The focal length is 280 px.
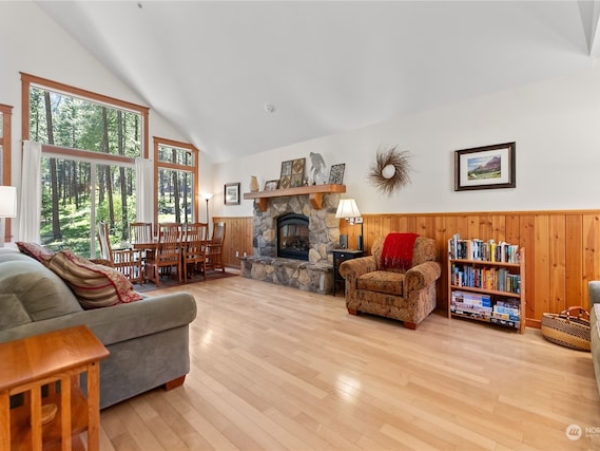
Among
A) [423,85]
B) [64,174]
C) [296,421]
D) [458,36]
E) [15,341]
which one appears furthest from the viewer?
[64,174]

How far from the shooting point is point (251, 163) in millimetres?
6115

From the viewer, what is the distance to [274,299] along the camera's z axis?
12.8 feet

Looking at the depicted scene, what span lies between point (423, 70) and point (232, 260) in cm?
524

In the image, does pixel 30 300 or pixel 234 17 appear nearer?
pixel 30 300

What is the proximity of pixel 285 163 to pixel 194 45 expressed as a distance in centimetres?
225

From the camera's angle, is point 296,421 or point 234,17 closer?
point 296,421

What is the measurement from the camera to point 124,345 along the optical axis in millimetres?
1680

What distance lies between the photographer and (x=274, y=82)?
13.7 ft

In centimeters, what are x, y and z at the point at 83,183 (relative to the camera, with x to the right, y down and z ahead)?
(-396, -78, 530)

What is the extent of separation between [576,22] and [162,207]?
22.4ft

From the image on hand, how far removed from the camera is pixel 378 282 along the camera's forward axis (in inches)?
117

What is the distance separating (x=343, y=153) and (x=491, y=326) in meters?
3.01

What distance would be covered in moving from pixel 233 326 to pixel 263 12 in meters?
3.53

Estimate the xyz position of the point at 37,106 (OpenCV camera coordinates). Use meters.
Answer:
(-4.39, -2.00, 4.85)

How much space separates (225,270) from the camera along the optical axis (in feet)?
19.8

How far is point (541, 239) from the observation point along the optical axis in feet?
9.20

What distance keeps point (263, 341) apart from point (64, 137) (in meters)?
5.28

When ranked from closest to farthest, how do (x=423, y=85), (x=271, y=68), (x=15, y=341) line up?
(x=15, y=341) → (x=423, y=85) → (x=271, y=68)

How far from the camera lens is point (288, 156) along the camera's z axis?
5.31m

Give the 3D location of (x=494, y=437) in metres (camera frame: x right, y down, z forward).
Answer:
(0.98, 1.07, 1.40)

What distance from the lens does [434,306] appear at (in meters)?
3.33
